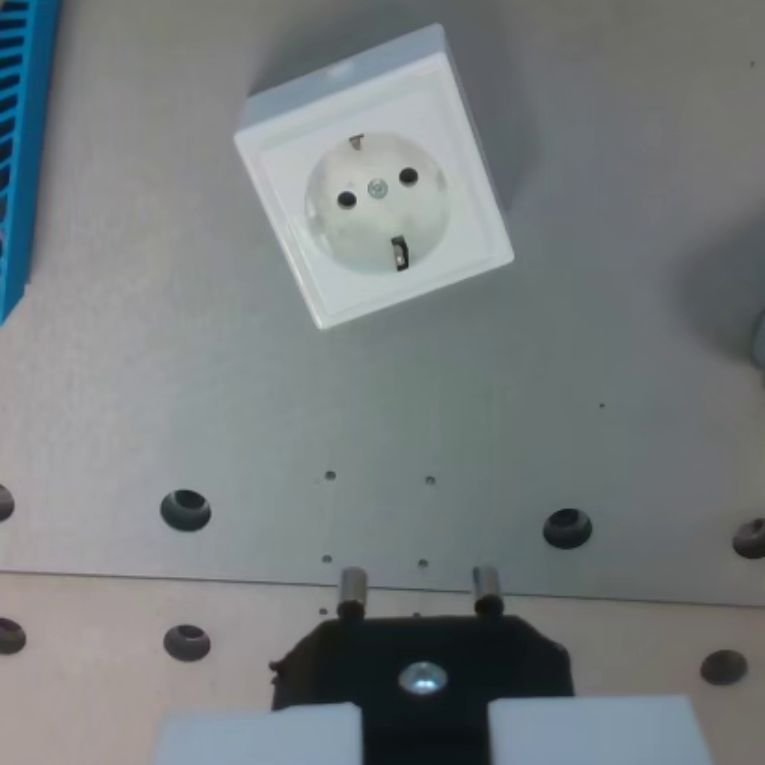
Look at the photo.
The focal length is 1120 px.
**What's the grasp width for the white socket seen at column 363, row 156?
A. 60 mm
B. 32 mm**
A

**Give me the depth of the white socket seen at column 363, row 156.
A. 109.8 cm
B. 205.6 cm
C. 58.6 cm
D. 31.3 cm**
D

